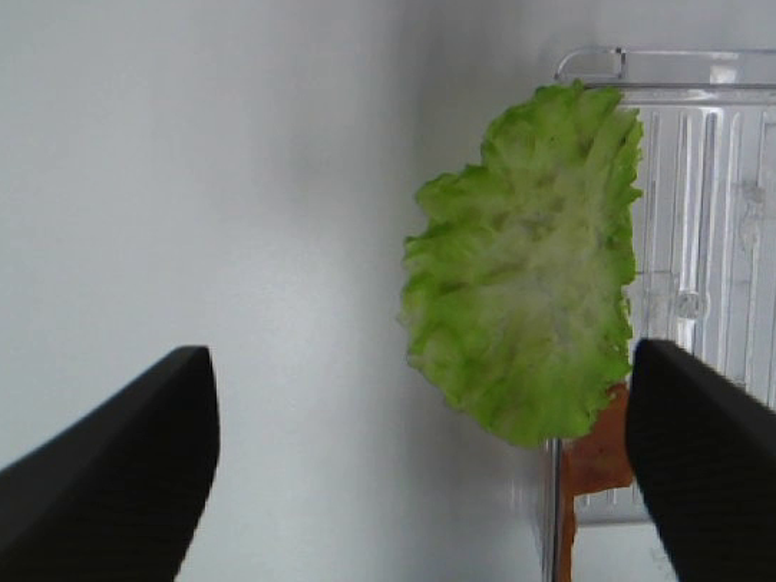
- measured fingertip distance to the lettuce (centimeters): 10
